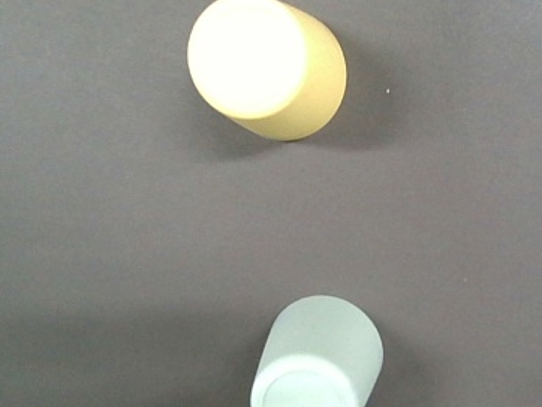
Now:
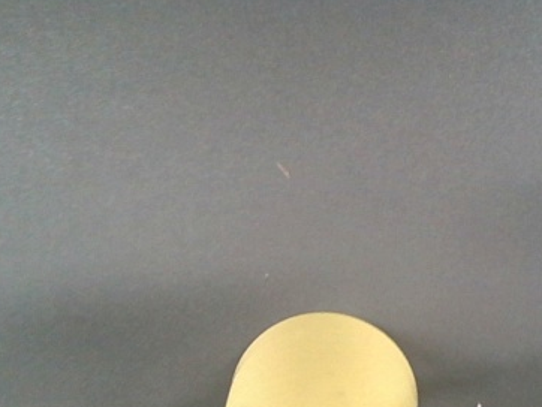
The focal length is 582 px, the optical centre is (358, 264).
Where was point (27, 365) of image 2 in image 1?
[84, 25]
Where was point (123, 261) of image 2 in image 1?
out of view
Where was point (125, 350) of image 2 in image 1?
[149, 21]
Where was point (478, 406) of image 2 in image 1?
[383, 92]
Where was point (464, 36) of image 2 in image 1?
out of view
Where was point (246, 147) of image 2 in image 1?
out of view
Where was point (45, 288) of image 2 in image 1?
out of view
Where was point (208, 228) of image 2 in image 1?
out of view
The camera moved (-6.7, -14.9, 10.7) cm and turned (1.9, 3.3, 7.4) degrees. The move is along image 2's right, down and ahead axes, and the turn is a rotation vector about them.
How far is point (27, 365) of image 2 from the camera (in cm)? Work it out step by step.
Match in image 1: (84, 25)
Lens distortion: small
Corrected for the turn = (84, 25) rotated by (-1.9, -3.3, -7.4) degrees = (17, 80)
Shift in y = 80 - 365 = -285 px
Pixels from centre = 80 - 264 = -184 px
Depth = (focal length * move down - pixels from centre * move ahead) / shift = (582 * (-14.9) - (-184) * 10.7) / (-285) = (-8671.8 - (-1968.8)) / (-285) = -6703 / (-285) = 23.5 cm
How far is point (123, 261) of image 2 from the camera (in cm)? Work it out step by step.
Match in image 1: out of view, so can't triangulate
Estimated depth: about 22.5 cm
